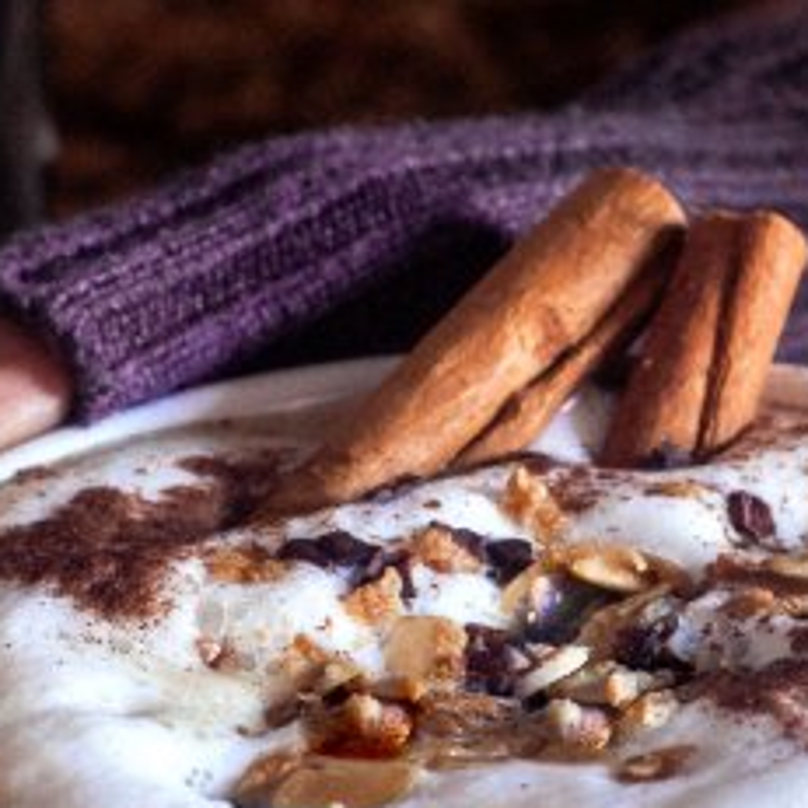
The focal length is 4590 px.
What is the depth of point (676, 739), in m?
0.34
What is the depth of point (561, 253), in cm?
40.7
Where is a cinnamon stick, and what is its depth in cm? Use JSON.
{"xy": [505, 344], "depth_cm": 39.6}
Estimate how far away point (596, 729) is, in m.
0.35
